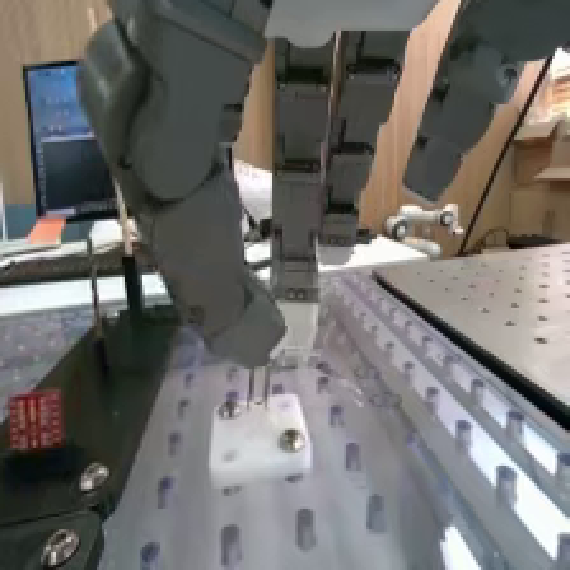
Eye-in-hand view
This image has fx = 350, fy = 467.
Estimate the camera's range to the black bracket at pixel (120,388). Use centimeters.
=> That's 18.5 centimeters.
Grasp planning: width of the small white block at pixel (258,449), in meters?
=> I'd put it at 0.038 meters.
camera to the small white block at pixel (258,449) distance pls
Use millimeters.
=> The depth is 135 millimeters.
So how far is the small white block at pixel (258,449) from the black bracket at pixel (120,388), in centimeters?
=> 9.2 centimeters or so.
